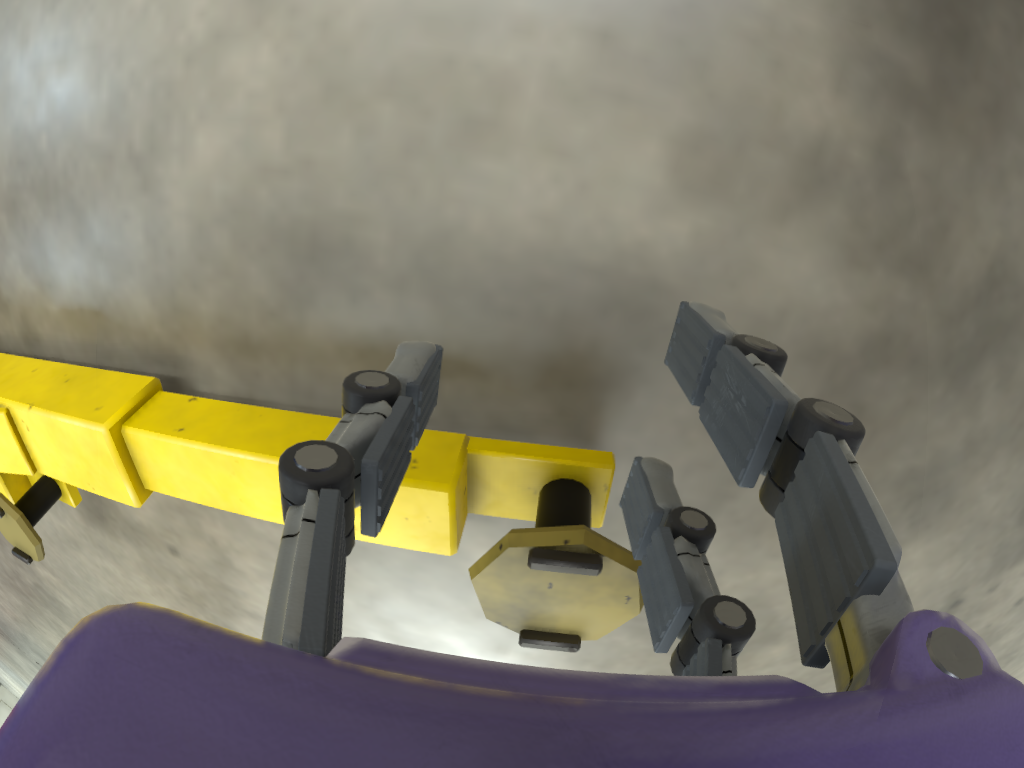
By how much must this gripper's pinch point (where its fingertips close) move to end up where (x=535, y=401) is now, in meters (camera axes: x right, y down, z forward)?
(0.013, 0.006, 0.363)

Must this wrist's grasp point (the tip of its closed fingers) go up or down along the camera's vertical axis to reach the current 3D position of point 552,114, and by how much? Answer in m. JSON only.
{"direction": "up", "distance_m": 0.219}

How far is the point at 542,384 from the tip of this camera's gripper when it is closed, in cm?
35.3

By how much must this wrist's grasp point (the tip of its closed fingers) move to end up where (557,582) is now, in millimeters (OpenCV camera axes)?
(23, 132, 216)

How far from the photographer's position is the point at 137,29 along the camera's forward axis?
0.347 metres

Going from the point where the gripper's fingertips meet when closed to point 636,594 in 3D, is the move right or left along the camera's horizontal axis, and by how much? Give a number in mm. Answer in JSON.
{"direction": "right", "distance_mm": 82}

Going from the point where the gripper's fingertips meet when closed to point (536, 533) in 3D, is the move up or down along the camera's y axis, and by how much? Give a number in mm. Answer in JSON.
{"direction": "down", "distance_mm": 91}

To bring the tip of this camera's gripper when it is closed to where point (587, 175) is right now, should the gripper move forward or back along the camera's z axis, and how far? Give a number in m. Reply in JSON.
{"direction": "forward", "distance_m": 0.249}

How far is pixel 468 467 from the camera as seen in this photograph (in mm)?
468

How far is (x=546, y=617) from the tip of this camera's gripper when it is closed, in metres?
0.296

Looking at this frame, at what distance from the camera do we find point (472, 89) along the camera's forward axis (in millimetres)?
370

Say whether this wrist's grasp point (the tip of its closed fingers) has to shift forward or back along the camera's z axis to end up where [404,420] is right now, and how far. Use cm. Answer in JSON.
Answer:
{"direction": "back", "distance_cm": 2.8}

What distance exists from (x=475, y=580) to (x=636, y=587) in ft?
0.387

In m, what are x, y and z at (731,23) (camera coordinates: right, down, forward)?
(0.167, -0.274, 0.314)

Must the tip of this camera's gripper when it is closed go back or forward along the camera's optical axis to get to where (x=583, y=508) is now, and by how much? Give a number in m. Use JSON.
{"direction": "forward", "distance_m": 0.287}

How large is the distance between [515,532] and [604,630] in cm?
12.3

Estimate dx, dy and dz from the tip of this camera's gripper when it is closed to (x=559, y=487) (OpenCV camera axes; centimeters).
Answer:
(3.1, 7.8, 30.2)

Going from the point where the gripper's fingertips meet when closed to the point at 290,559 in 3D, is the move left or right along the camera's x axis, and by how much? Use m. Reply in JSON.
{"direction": "left", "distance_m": 0.045}

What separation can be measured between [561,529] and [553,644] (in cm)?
11.5

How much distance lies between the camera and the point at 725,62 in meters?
0.331
